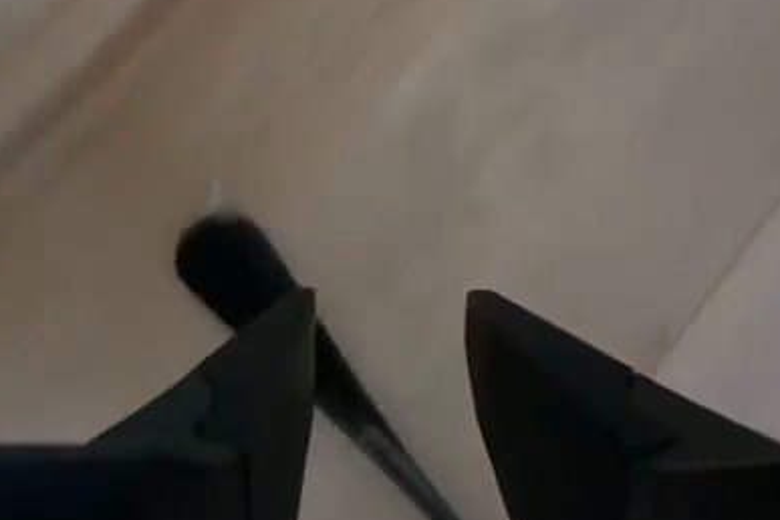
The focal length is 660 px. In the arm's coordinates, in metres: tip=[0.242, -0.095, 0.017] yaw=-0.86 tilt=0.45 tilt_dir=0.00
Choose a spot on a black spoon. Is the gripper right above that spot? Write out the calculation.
Black spoon: at (234, 273)
Going straight down, the gripper lands at: (360, 306)
Offset right in the image ≈ -0.024 m
Offset up in the image ≈ 0.007 m
Image right, in the arm's axes = (cos(yaw), sin(yaw)) = (cos(-0.86), sin(-0.86)) = (0.652, -0.758)
Image up, in the arm's axes = (-sin(yaw), cos(yaw)) = (0.758, 0.652)
Move = offset right × image right + offset up × image up = -0.024 × (0.652, -0.758) + 0.007 × (0.758, 0.652) = (-0.010, 0.023) m
Target = tip + move = (0.242, -0.095) + (-0.010, 0.023) = (0.232, -0.072) m
Distance to move = √((-0.010)² + 0.023²) = 0.025 m
Lined up (within 0.02 m)? 0.025 ≥ 0.02, so no
